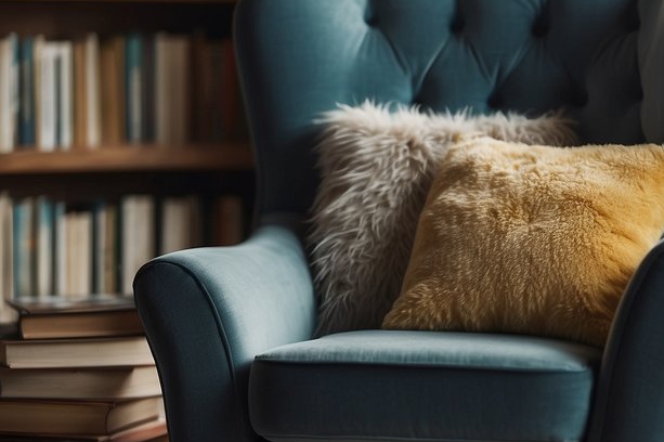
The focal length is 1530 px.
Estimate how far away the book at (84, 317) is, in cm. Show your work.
Opposite edges: (17, 319), (138, 316)
True span ≈ 20.1 cm
Apparent span = √((138 − 17)² + (319 − 316)²) = 121 px
Depth = focal length × true span ÷ apparent span = 1530 × 20.1 ÷ 121 = 254.2 cm
